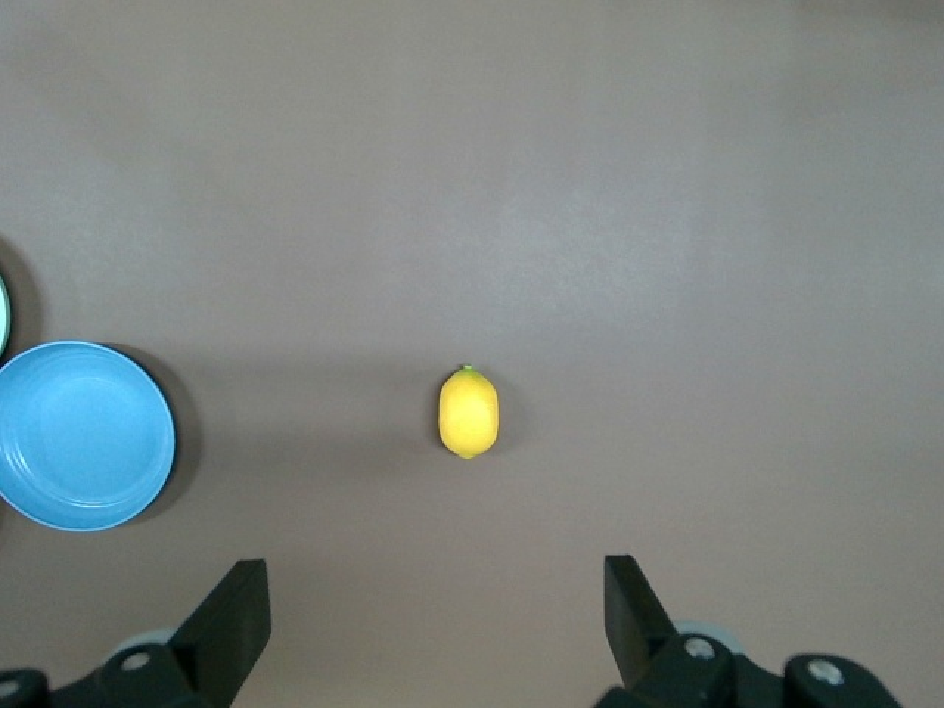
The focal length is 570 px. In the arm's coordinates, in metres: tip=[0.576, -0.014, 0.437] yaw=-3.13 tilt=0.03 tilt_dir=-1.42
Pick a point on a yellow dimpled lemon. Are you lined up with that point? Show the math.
Yellow dimpled lemon: at (466, 397)
Where the gripper would land: (462, 384)
Error right in the picture ≈ 0.004 m
Error up in the picture ≈ -0.012 m
Picture right, in the arm's axes = (cos(yaw), sin(yaw)) = (cos(-3.13), sin(-3.13)) = (-1.000, -0.012)
Picture up, in the arm's axes = (-sin(yaw), cos(yaw)) = (0.012, -1.000)
Move = error right × picture right + error up × picture up = 0.004 × (-1.000, -0.012) + (-0.012) × (0.012, -1.000) = (-0.004, 0.012) m
Target = tip + move = (0.576, -0.014) + (-0.004, 0.012) = (0.572, -0.002) m
Length of the move = √((-0.004)² + 0.012²) = 0.013 m
Lined up (within 0.02 m)? 0.013 < 0.02, so yes
